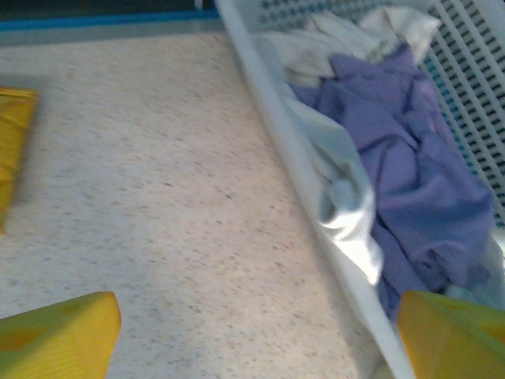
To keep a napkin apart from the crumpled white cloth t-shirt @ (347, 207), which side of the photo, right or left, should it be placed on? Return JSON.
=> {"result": "left"}
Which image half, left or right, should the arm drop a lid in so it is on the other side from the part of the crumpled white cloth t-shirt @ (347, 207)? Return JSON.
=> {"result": "left"}
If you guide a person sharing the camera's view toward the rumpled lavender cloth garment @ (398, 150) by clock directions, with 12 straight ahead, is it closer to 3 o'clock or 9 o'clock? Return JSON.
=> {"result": "3 o'clock"}
